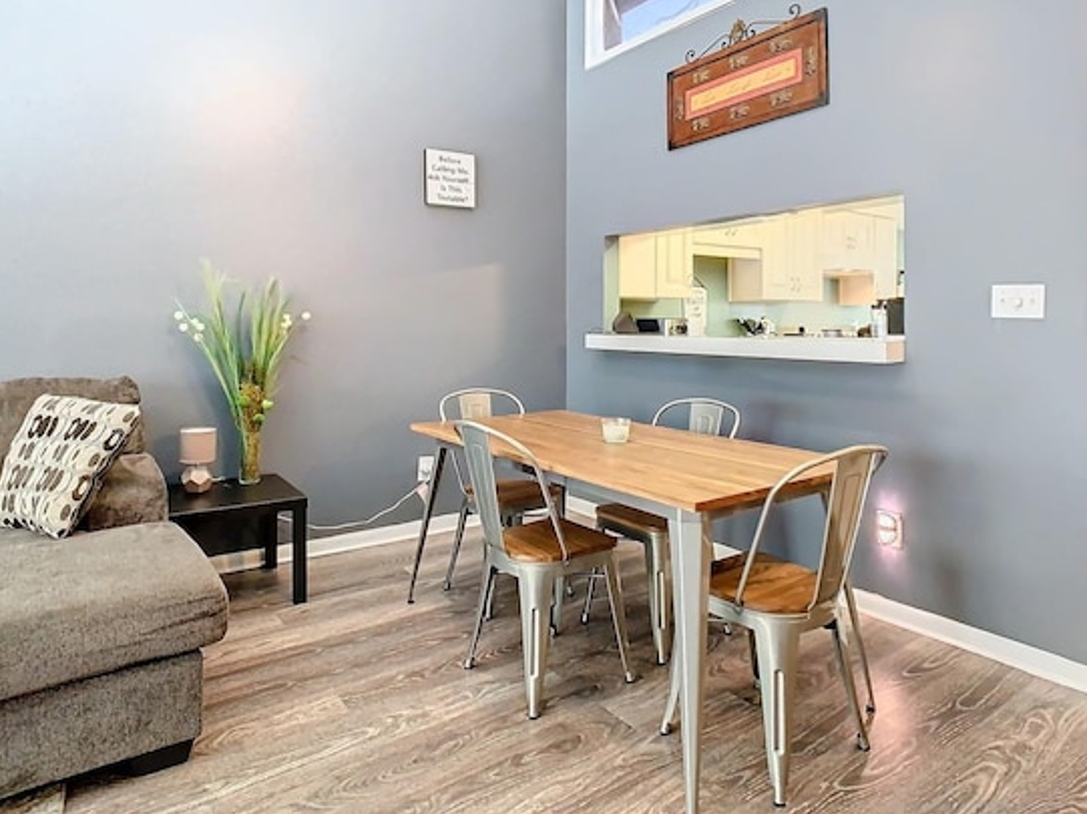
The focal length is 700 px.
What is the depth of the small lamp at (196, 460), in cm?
304.5
